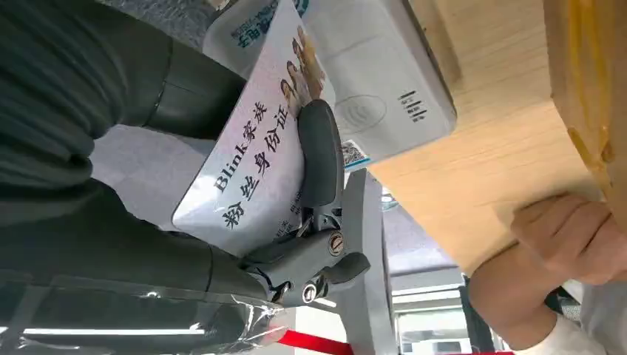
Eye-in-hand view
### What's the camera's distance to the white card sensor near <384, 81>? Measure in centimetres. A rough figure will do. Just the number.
15

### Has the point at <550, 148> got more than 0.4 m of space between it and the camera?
nope

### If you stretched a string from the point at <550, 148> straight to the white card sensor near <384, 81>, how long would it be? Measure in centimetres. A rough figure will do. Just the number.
18

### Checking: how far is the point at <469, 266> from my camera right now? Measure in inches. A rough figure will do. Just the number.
20

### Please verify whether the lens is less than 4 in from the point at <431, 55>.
nope

